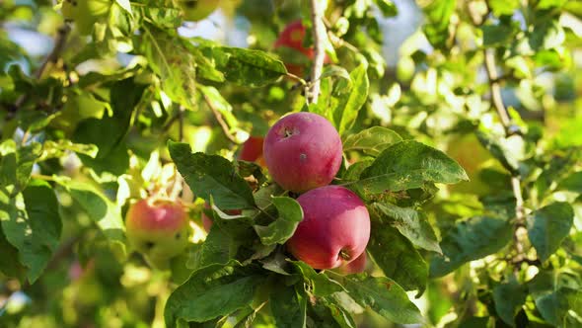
Roughly how long would you say the apple cluster at (319, 200) is?
Options: 31 mm | 286 mm | 136 mm | 65 mm
=> 136 mm
open gripper how much for the green leaf at (409, 169)?
Options: 143 mm | 76 mm | 40 mm
=> 40 mm
I want to know how far the apple cluster at (319, 200) is from the camera.
Options: 483 mm | 258 mm | 1699 mm | 906 mm
=> 906 mm
How far is the thin twig at (508, 133) from where the picture was taken?
Options: 2081 mm | 1386 mm
=> 1386 mm
The thin twig at (508, 133) width?
=> 11 mm
need width of the wooden branch at (48, 58)
=> 13 mm
In the real world, how wide is the ripe apple at (330, 227)?
Options: 69 mm | 135 mm | 521 mm | 265 mm
=> 69 mm
